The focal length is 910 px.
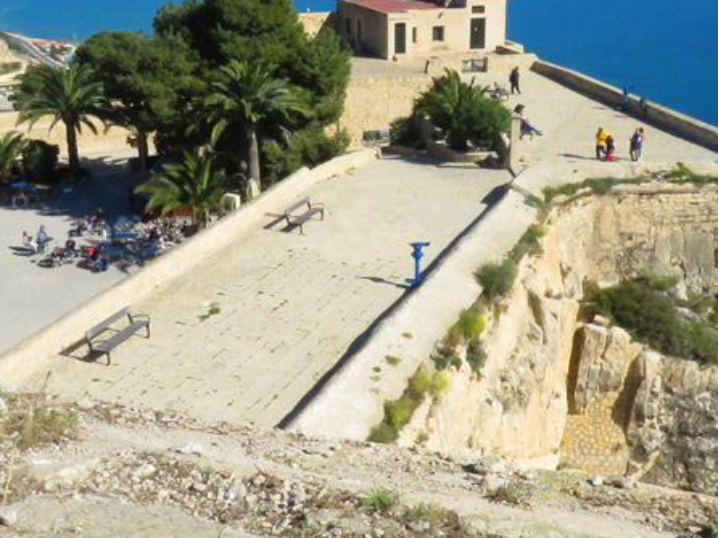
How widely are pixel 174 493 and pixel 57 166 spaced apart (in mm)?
23742

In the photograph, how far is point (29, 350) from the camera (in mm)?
11421

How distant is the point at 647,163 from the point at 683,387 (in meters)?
5.10

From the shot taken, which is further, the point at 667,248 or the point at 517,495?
the point at 667,248

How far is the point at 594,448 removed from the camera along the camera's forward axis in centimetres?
1596

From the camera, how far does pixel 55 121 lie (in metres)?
27.6

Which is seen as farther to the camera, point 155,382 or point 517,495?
point 155,382

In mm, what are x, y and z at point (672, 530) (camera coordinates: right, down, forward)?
(1987, 1653, 5658)

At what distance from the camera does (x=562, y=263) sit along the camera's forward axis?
16817 mm

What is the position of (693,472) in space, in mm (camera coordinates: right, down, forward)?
(5913, 3592, 15717)

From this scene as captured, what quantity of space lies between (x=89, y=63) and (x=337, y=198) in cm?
1207

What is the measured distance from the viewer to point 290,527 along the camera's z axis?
17.2 feet

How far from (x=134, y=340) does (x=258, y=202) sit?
514 centimetres

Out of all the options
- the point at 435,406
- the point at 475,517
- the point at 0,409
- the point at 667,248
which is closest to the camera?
the point at 475,517

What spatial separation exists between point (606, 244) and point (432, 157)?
5.36m

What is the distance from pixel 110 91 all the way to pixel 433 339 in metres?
17.3

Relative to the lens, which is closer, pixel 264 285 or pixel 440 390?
pixel 440 390

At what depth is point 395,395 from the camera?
35.1ft

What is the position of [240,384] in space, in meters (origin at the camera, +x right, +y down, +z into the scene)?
(-1.38, 1.37, 11.21)

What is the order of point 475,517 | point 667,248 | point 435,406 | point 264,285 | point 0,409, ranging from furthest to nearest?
1. point 667,248
2. point 264,285
3. point 435,406
4. point 0,409
5. point 475,517

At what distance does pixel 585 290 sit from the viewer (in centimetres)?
1744

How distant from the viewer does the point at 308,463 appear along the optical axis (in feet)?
22.7

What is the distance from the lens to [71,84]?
25534 mm
